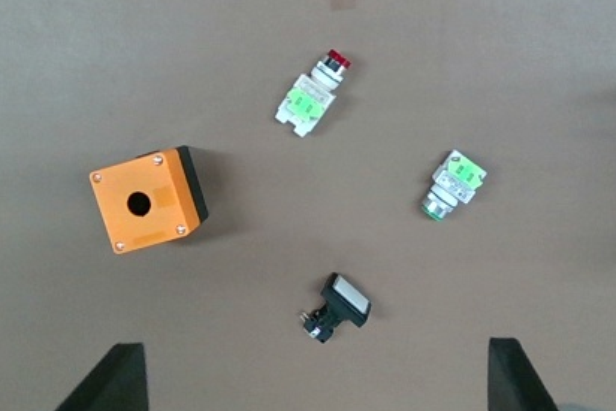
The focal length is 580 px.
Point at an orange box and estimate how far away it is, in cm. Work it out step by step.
Position in the image: (151, 204)
Edges: (102, 215), (199, 185)
Apparent span = √((199 - 102)² + (215 - 185)²) = 102 px
Real span ≈ 8.7 cm
Depth = focal length × real span / apparent span = 580 × 8.7 / 102 = 49.5 cm
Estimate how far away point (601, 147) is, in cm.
55.1
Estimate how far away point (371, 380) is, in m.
0.58
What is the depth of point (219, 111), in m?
0.56
